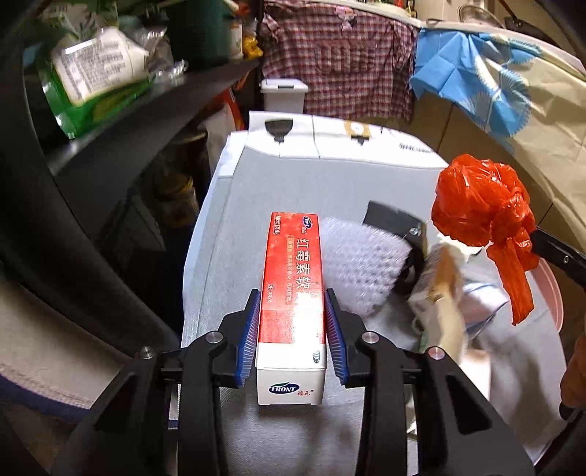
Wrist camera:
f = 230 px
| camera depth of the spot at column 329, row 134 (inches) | 16.1 |
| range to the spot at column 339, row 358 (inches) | 3.0 |
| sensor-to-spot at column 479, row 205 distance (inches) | 4.0 |
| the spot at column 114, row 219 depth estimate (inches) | 10.1 |
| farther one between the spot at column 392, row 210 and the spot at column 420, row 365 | spot at column 392, row 210 |
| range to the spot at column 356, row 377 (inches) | 2.5 |
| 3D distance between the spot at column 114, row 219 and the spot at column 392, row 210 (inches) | 15.6 |
